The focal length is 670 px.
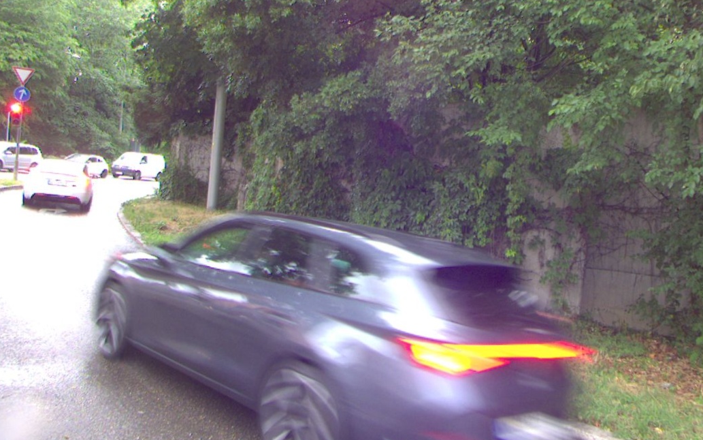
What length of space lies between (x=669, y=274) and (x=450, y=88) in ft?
12.3

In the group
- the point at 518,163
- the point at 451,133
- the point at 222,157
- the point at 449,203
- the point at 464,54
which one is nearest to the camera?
the point at 464,54

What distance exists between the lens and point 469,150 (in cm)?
931

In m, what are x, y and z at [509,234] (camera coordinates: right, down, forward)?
(1.88, 0.17, 7.85)

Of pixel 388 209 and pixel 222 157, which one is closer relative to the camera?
pixel 388 209

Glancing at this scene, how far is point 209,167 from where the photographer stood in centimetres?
2548

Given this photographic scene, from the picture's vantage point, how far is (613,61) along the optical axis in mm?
5612

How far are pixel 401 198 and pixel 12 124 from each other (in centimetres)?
5734

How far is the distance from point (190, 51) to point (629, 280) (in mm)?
16327

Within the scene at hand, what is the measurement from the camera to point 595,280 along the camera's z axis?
9967 mm

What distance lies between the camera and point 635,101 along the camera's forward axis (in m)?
6.10

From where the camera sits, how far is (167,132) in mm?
26190

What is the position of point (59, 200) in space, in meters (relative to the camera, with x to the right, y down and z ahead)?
(-8.51, -0.57, 20.34)

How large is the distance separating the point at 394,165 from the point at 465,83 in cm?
311

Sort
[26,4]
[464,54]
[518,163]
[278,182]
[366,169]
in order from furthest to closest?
[26,4] > [278,182] > [366,169] > [518,163] > [464,54]

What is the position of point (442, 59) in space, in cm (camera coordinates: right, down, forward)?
(98, -165, 708)

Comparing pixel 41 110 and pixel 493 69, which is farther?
pixel 41 110

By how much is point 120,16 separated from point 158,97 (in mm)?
42294

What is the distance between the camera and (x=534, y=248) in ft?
30.3

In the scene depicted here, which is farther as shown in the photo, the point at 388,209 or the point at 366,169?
the point at 366,169

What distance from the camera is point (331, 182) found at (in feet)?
43.7

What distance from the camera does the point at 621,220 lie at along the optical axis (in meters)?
9.86

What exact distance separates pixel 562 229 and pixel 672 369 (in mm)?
2493
